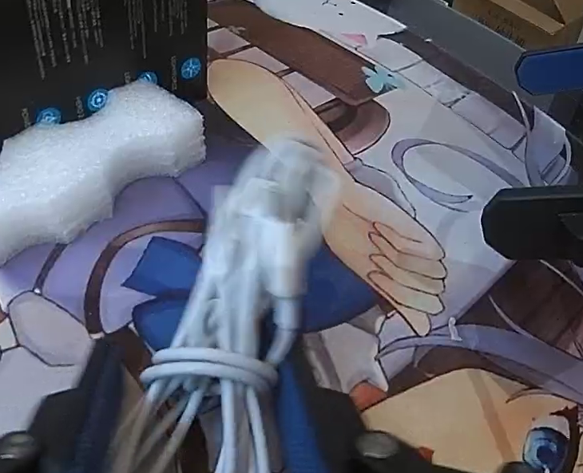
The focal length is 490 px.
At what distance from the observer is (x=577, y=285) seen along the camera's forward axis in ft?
0.556

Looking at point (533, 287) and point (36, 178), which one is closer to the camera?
point (36, 178)

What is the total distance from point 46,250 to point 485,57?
28.3 centimetres

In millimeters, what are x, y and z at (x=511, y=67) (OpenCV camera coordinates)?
(150, -108, 289)

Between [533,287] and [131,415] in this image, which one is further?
[533,287]

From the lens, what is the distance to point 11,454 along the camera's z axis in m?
0.067

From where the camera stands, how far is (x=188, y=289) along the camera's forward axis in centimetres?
14.6

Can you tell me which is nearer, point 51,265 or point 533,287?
point 51,265

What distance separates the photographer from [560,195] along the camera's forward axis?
0.102 meters

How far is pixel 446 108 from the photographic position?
23.6 centimetres

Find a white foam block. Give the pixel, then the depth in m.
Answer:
(83, 183), 0.145 m

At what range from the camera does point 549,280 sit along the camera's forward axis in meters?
0.169

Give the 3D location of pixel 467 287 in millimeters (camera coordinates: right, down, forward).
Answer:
(61, 17, 161)

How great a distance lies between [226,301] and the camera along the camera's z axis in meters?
0.112

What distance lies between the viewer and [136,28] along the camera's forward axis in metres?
0.163

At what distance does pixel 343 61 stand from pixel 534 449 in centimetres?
20.7

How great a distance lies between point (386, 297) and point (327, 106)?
0.103 meters

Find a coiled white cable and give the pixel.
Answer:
(203, 454)

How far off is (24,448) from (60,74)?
13.2 centimetres
